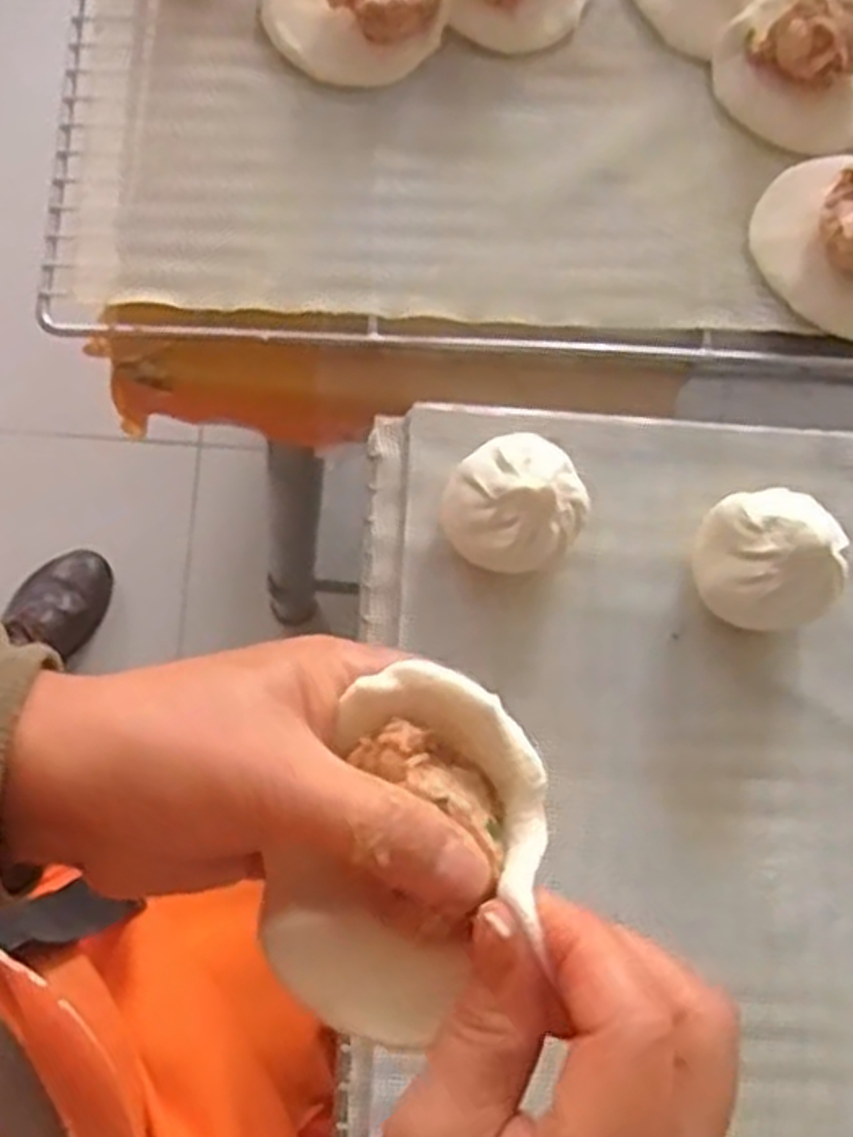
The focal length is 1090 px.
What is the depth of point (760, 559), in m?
0.400
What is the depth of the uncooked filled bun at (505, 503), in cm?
42.9
